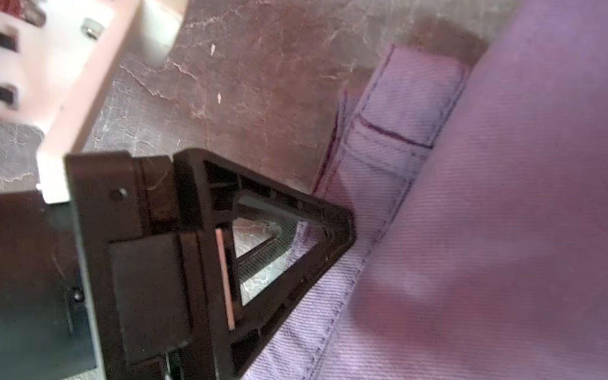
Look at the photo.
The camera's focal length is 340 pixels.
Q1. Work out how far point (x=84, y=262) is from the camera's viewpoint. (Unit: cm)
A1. 7.1 cm

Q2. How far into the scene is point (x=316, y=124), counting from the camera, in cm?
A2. 18.7 cm

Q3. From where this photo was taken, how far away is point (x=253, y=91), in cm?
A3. 20.4 cm

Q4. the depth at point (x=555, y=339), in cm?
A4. 10.6 cm

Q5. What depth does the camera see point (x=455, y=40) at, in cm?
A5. 16.1 cm

